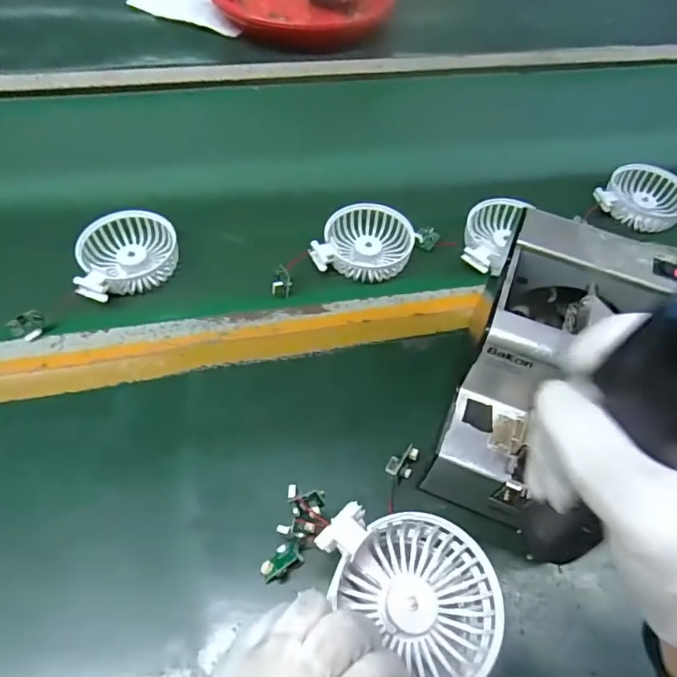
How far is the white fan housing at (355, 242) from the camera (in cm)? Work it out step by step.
Edge pixels: (309, 243), (415, 242)
Real size ≈ 10.8 cm
Size in pixels = sqrt((415 - 309)^2 + (243 - 242)^2) = 106 px
Focal length ≈ 510 px
Depth = focal length * real size / size in pixels = 510 * 10.8 / 106 = 52.0 cm
